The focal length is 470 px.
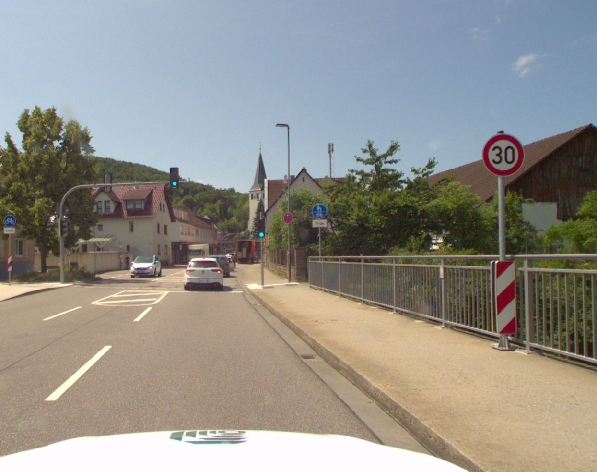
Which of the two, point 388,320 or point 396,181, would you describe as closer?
point 388,320

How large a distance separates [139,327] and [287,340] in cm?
324

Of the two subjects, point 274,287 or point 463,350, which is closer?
point 463,350

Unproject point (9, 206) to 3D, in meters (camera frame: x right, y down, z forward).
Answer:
(-18.96, -1.98, 27.52)

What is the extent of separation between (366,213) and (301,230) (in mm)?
3674

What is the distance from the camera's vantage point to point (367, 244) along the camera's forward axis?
78.3 feet

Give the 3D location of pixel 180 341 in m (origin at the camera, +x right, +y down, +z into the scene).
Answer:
(-2.13, 1.87, 8.03)

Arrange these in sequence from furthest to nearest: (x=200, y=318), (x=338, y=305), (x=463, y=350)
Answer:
(x=338, y=305) → (x=200, y=318) → (x=463, y=350)

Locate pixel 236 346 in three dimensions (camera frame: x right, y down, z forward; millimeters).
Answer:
(-1100, 1873, 7882)

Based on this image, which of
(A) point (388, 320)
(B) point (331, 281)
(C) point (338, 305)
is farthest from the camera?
(B) point (331, 281)

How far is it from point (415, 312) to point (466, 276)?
2052 millimetres

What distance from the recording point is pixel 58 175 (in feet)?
81.9

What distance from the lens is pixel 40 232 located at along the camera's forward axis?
1028 inches

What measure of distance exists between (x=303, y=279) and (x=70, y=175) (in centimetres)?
1548

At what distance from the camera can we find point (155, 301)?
14.8 metres

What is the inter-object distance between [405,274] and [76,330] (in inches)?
281

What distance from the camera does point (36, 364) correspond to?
5.88 meters

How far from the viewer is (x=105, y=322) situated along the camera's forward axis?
9.89 metres

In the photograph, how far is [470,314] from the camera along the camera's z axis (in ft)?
26.8

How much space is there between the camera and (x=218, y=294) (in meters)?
18.5

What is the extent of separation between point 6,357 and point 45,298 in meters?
10.1

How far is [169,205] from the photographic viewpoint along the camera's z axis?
66719 mm

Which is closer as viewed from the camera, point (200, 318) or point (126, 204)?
point (200, 318)
